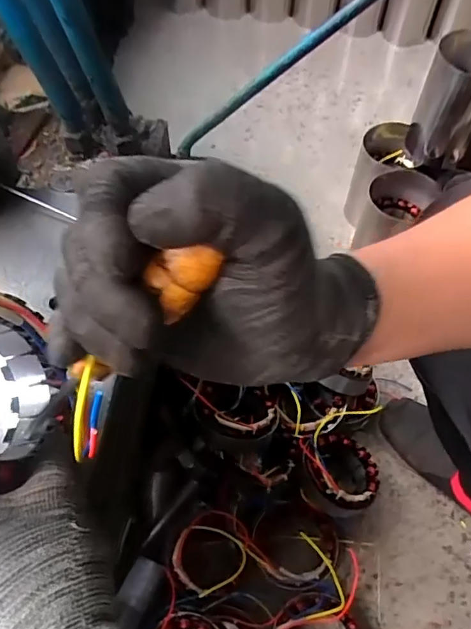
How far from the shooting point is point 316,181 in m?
1.103

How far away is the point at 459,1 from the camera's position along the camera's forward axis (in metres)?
1.304

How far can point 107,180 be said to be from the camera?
0.199 meters

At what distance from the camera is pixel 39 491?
23.1 cm

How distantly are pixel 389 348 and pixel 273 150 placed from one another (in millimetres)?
955

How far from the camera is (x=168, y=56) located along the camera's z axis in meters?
1.414

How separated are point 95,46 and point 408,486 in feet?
2.259

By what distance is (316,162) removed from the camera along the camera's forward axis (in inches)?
44.62

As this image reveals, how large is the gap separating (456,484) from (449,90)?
1.966 feet

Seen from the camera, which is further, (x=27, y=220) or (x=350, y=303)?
(x=27, y=220)

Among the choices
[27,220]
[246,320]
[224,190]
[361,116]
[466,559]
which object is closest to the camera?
[224,190]

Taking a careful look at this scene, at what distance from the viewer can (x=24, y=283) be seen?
402 mm

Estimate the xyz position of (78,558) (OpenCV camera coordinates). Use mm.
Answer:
(-70, 109, 208)

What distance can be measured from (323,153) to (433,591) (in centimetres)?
87.8

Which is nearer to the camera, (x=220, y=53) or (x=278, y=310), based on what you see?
(x=278, y=310)

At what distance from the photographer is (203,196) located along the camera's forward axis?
0.181 m

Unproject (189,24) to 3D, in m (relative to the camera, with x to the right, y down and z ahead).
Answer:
(-0.124, -0.749, 1.429)

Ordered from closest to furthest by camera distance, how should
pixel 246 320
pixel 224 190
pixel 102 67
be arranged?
pixel 224 190
pixel 246 320
pixel 102 67

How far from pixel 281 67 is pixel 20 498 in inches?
16.34

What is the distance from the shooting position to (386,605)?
0.649 m

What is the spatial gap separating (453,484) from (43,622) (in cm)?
64.7

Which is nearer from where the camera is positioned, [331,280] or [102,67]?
[331,280]

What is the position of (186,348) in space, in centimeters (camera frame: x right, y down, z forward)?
(-2.4, 1.8, 24.8)
